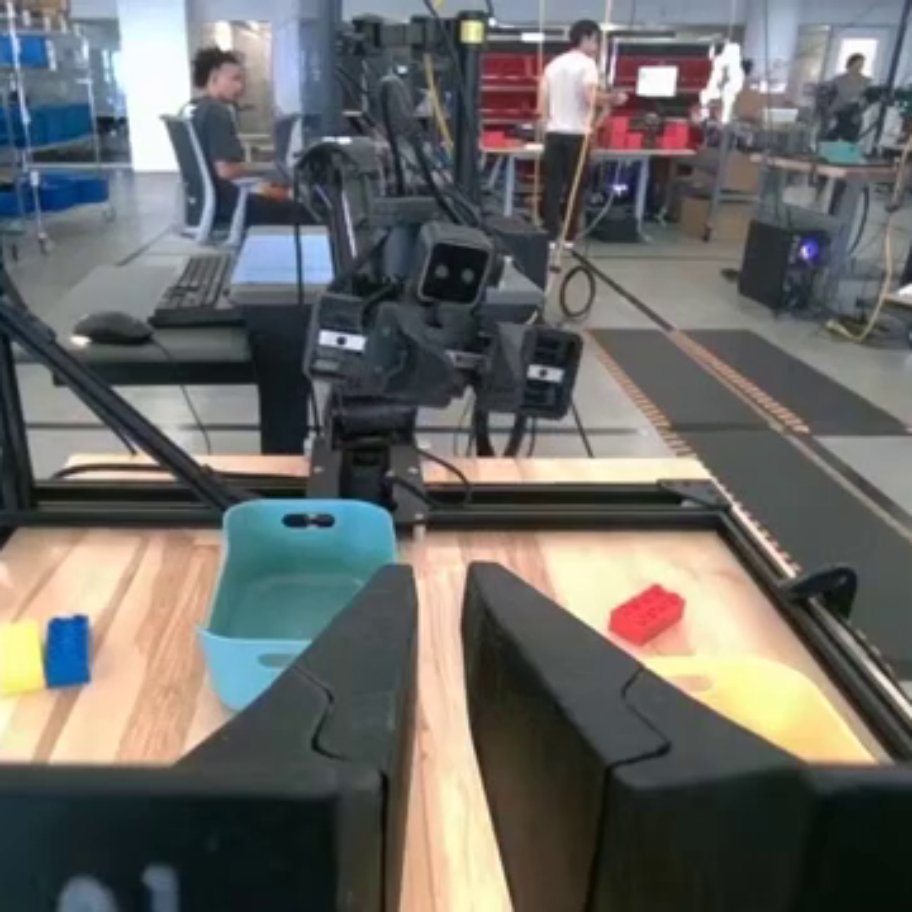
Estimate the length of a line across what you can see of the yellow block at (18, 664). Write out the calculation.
True size ≈ 5.5 cm
Edge pixels: (16, 624), (21, 693)
Size in the image = √((21 - 16)² + (693 - 624)²) = 69 px
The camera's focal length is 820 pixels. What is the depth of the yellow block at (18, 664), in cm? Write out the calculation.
Distance = focal length · true size / size in the image = 820 · 5.5 / 69 = 65.4 cm
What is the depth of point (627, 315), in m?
4.760
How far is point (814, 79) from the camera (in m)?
4.692
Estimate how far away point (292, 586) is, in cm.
74.8
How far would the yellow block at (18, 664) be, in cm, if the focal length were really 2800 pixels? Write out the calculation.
Distance = focal length · true size / size in the image = 2800 · 5.5 / 69 = 223.2 cm
